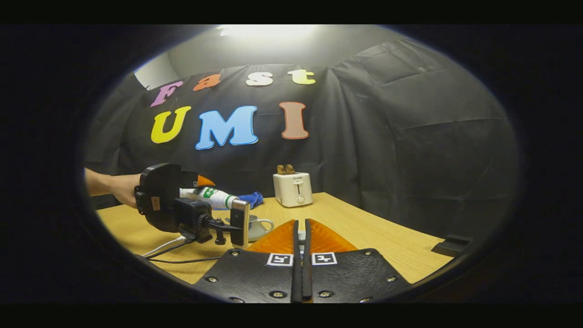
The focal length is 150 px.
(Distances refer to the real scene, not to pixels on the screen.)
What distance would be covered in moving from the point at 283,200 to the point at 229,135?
19.00 inches

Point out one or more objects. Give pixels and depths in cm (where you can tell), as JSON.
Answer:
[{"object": "teapot", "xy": [259, 227]}, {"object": "bottle", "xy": [214, 196]}, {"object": "wooden table", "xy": [364, 227], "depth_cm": 29.0}, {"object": "white toaster", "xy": [293, 187], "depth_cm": 54.6}, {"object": "blue cloth", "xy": [251, 198], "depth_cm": 61.6}]

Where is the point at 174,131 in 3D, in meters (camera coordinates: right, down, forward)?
(-0.735, -0.258, 0.663)

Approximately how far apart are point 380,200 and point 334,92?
81.4 cm

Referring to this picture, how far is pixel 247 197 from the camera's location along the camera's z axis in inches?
24.00

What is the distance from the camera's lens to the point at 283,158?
30.54 inches

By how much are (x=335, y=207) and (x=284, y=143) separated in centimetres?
46.8

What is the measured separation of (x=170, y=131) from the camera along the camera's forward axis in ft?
2.140

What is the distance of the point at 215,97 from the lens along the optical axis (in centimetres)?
76.5

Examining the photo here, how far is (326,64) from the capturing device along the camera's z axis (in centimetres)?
102.5

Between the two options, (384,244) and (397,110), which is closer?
(384,244)

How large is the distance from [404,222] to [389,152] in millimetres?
358

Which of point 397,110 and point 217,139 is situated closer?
point 397,110

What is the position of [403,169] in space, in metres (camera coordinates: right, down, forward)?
(0.456, 0.009, 0.470)

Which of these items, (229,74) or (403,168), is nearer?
(403,168)

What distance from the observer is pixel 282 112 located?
786mm

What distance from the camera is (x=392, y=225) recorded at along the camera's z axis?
0.264 metres

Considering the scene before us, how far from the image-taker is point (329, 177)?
786mm
